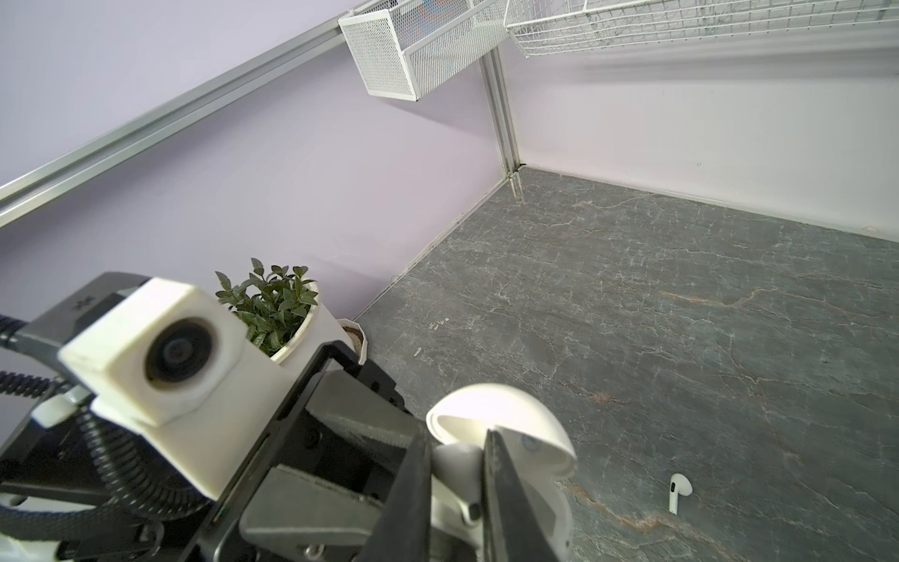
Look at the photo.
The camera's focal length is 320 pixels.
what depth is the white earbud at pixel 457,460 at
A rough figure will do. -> approx. 4 inches
